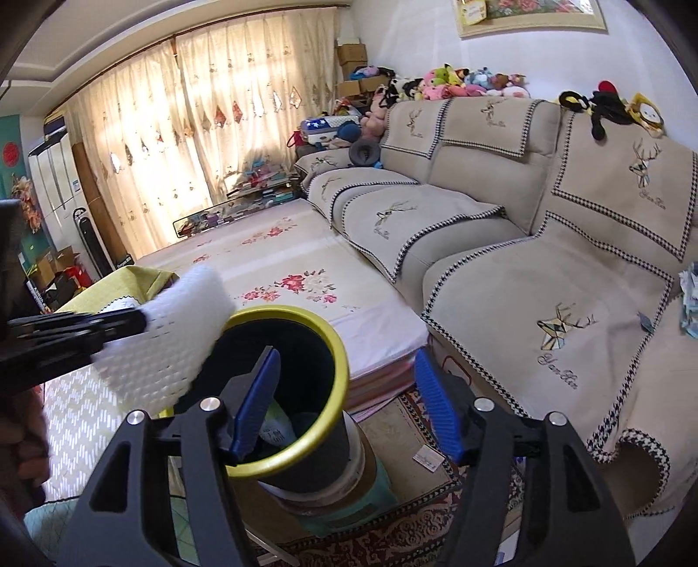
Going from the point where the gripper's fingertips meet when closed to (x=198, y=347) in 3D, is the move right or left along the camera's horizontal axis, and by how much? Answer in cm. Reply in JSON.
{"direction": "left", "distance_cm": 14.1}

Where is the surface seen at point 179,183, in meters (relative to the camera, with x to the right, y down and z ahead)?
(-1.745, -1.061, 2.256)

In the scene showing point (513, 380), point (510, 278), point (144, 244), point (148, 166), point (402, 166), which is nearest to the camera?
point (513, 380)

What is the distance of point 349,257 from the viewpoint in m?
1.383

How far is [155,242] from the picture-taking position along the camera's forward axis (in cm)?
236.0

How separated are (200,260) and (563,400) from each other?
2.023 metres

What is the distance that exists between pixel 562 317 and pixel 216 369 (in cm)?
69.7

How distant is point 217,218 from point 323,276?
1613 mm

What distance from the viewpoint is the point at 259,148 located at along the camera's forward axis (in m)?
2.413

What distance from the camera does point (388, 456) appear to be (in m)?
0.729

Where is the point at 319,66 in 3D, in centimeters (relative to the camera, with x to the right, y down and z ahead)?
(-28.1, -223.7, 206.0)

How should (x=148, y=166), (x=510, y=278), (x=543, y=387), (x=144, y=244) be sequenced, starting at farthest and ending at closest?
(x=144, y=244) → (x=148, y=166) → (x=510, y=278) → (x=543, y=387)

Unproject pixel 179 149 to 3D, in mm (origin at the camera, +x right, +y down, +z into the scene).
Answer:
(-1701, -1384, 2086)

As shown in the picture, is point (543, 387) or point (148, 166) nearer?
point (543, 387)

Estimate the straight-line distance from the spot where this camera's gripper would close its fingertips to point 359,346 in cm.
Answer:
78.2

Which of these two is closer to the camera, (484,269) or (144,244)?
(484,269)

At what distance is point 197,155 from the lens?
7.275ft

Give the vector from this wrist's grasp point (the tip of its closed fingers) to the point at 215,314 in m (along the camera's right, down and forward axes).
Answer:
(-0.129, -0.008, 0.110)

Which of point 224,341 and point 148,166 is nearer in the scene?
point 224,341

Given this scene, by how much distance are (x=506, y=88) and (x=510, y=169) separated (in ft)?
1.688

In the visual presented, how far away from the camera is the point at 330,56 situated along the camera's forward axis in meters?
2.016

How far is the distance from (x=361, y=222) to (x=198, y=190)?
2171 millimetres

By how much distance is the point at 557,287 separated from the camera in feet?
1.770

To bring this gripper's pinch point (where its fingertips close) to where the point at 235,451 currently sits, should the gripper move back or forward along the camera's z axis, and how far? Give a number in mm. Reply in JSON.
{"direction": "back", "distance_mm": 72}

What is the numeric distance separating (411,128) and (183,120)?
2.183 m

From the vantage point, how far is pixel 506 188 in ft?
3.153

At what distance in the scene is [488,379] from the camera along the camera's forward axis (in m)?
0.546
